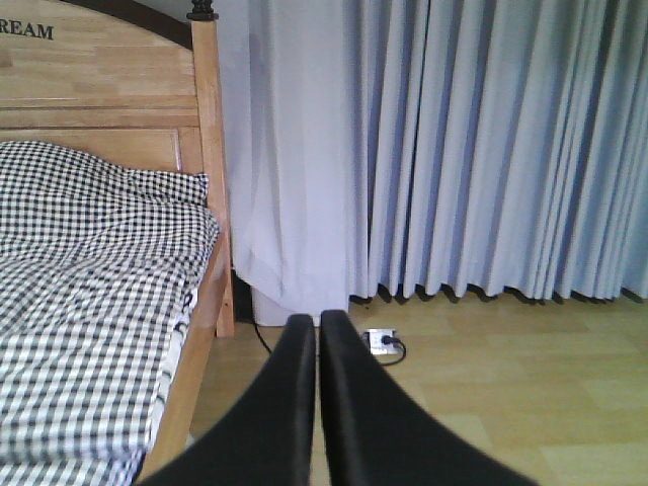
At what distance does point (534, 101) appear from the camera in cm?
170.9

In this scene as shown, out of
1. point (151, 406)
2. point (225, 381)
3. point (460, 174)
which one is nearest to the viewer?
point (151, 406)

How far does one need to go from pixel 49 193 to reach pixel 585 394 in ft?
5.294

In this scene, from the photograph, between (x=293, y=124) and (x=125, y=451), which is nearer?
(x=125, y=451)

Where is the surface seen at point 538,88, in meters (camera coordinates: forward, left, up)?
(1.700, -0.756, 0.447)

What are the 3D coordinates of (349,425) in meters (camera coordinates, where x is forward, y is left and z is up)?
(0.075, -0.005, -0.030)

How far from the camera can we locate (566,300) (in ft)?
6.594

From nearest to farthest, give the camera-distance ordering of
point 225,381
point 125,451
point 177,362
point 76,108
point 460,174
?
point 125,451 → point 177,362 → point 76,108 → point 225,381 → point 460,174

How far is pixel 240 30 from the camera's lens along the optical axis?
152.4 cm

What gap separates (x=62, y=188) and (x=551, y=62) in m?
1.560

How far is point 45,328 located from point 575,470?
4.096ft

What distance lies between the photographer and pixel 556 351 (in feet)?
5.583

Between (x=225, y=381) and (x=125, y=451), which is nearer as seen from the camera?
(x=125, y=451)

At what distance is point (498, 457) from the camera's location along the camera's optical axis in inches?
50.88

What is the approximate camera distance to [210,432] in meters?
0.070

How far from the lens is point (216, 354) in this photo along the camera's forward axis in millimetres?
1654

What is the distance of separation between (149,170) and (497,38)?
117.3cm

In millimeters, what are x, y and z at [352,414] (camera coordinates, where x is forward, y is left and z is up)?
(77, -6, -29)

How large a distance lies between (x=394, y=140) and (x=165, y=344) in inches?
45.75

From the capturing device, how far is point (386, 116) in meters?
1.691

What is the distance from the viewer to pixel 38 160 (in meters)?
1.343

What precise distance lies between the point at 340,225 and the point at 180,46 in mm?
734

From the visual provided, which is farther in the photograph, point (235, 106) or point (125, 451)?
point (235, 106)
